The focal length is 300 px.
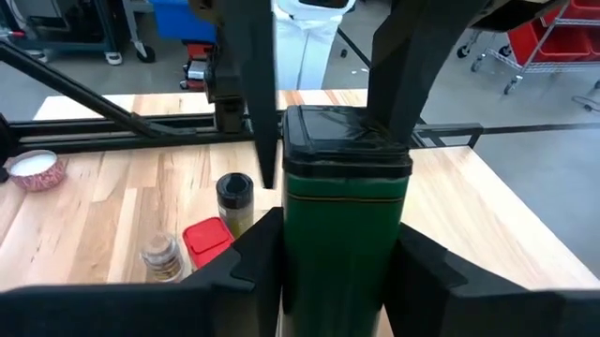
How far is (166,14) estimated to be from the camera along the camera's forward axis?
1665 millimetres

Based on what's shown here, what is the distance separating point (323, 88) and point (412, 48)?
89.75 inches

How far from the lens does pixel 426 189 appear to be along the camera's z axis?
338mm

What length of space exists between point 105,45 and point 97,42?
7.7 cm

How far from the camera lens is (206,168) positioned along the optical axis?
0.527 meters

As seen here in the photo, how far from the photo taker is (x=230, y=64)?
0.469 m

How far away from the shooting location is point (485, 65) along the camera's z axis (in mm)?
2956

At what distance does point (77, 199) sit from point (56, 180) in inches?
1.94

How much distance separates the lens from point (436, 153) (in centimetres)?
38.9

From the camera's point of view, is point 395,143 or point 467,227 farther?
point 467,227

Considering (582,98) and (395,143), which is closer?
(395,143)

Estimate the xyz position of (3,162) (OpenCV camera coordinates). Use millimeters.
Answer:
(-472, -13, 477)

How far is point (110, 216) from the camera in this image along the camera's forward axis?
0.435 meters

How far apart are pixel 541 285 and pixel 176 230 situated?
0.423 metres

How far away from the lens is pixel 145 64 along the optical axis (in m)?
2.217

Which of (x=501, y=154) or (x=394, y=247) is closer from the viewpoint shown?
(x=394, y=247)

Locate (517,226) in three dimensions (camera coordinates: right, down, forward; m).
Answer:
(0.225, 0.058, 0.314)

